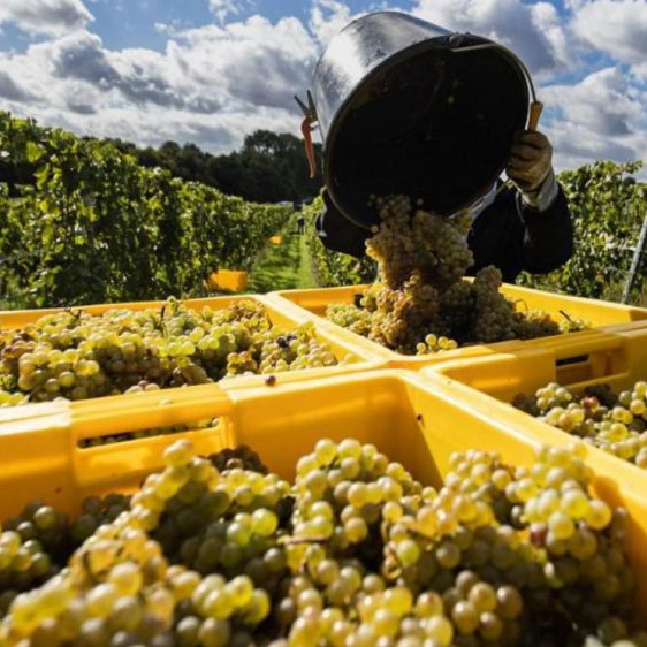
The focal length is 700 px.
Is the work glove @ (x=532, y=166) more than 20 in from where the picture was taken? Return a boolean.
True
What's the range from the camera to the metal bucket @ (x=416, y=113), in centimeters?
95.1 cm
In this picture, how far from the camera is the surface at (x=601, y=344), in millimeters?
769 mm
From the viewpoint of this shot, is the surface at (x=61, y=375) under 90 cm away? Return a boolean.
True
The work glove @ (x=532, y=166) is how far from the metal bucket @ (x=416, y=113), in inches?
7.0 in
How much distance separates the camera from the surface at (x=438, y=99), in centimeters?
94.3 cm
